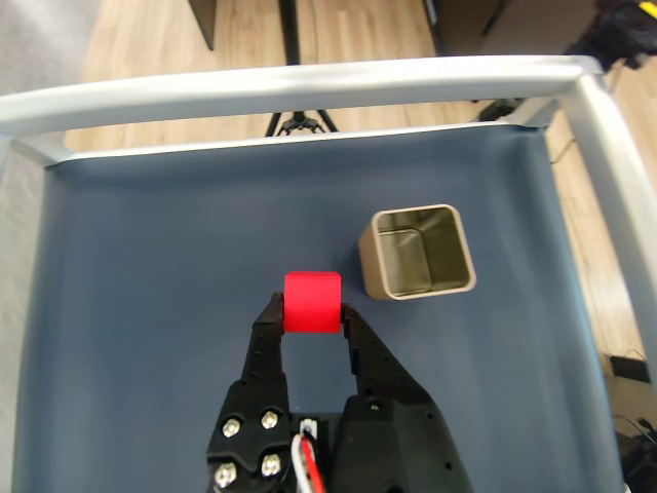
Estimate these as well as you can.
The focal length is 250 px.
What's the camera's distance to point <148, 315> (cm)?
26.6 centimetres
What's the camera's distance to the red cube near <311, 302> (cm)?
14.0 centimetres
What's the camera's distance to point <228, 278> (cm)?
27.6 centimetres
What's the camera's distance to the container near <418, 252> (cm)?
28.8 centimetres
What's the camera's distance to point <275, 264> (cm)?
27.9 centimetres
